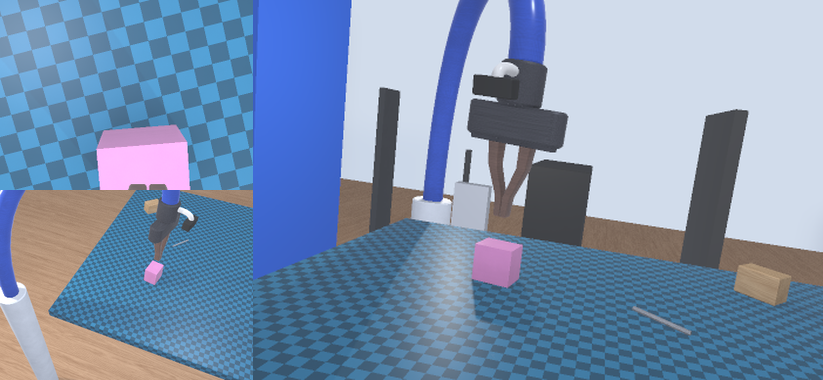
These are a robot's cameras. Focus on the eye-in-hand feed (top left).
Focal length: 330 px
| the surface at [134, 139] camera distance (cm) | 21 |
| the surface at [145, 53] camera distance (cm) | 24 |
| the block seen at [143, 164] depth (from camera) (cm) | 20 |
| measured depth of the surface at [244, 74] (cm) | 24 |
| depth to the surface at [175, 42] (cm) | 24 |
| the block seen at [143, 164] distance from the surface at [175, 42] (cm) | 9 |
